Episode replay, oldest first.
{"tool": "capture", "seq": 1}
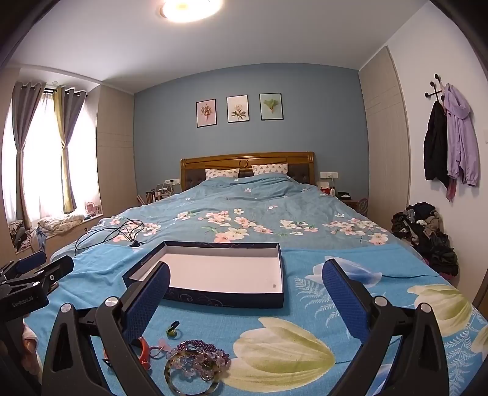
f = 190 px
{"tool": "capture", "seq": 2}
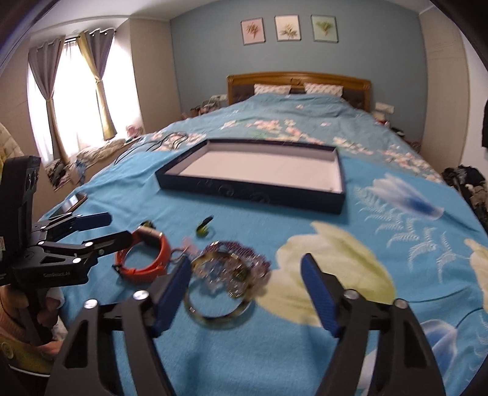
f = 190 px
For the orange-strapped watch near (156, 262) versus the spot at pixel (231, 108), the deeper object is the spot at pixel (231, 108).
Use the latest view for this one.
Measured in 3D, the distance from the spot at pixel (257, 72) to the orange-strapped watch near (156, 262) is 8 feet.
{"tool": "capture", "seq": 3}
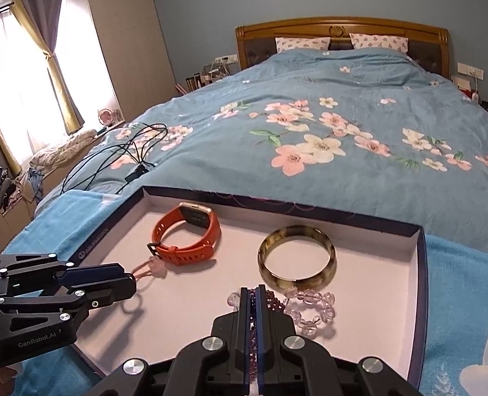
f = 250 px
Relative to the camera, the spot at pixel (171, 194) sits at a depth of 1 foot.
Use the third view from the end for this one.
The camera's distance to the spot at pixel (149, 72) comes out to 6 feet.
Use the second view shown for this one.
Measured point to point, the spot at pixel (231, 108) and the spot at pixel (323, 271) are 6 feet apart.
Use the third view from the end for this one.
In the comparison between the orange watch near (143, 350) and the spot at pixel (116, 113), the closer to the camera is the orange watch near (143, 350).
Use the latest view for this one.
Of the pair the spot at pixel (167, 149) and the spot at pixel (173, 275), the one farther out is the spot at pixel (167, 149).
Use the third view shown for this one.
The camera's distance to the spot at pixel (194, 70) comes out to 8 feet.
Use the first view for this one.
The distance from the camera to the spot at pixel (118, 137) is 7 feet.
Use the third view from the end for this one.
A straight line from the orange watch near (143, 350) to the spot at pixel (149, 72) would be 10 feet long.
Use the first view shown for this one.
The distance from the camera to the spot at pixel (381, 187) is 6 feet.
